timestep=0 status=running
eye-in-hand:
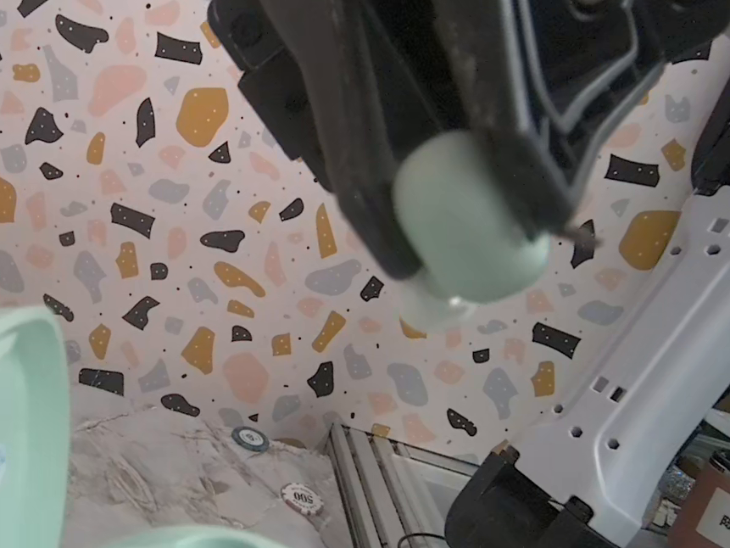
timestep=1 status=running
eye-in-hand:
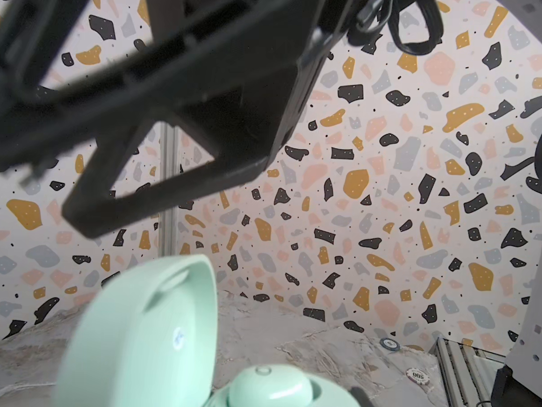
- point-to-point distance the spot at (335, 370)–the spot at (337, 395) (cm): 50.1
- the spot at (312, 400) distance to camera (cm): 6.9
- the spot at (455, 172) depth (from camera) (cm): 62.0
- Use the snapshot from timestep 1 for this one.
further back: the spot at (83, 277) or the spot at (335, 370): spot at (83, 277)
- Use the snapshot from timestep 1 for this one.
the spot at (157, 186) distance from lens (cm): 12.0
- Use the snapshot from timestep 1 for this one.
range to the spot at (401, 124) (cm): 65.0
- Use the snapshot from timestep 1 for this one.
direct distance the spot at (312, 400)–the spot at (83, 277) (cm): 72.3
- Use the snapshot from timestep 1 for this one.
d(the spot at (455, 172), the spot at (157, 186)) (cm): 66.0
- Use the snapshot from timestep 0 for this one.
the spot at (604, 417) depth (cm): 38.3
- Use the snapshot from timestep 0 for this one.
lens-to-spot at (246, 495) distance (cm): 51.1
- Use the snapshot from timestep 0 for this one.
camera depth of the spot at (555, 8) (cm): 12.1
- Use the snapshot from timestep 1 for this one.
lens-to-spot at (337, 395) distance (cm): 7.1
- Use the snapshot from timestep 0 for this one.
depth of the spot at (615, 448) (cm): 38.2
